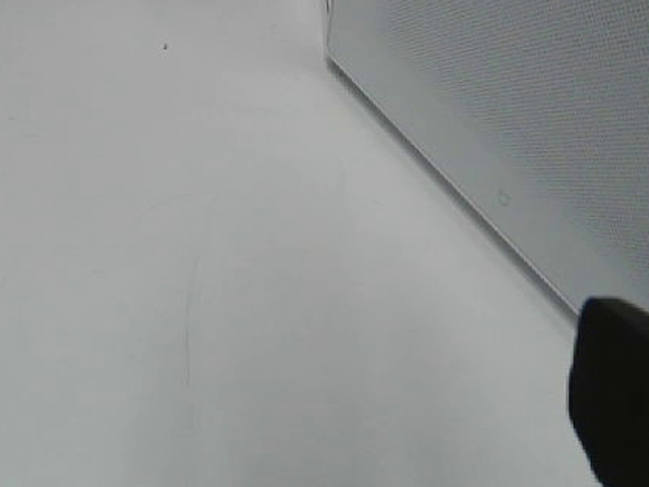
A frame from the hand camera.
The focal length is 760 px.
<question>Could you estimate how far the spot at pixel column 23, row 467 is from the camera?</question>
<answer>The camera is 355 millimeters from the spot at pixel column 23, row 467.</answer>
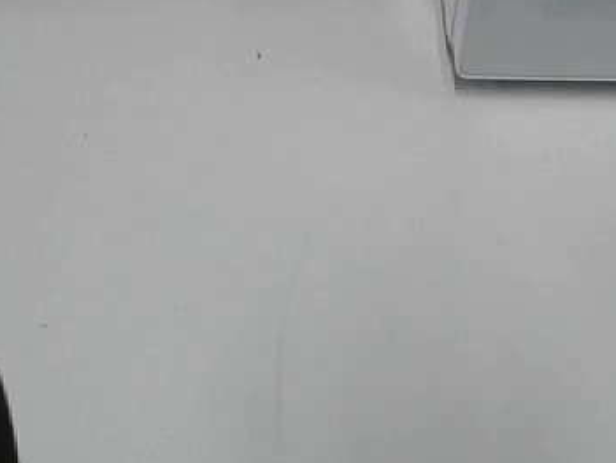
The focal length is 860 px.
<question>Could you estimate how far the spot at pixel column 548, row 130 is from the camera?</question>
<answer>The camera is 516 millimeters from the spot at pixel column 548, row 130.</answer>
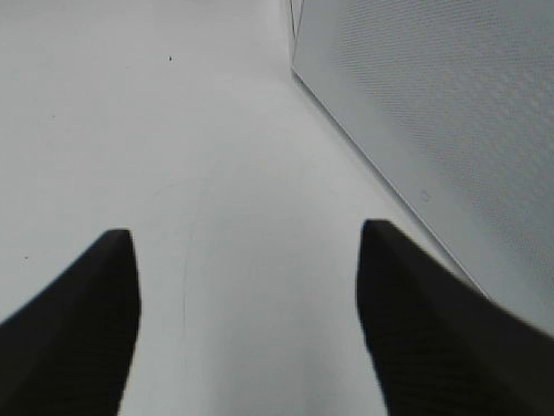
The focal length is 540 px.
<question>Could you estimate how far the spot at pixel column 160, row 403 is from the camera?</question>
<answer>The camera is 357 millimeters from the spot at pixel column 160, row 403.</answer>
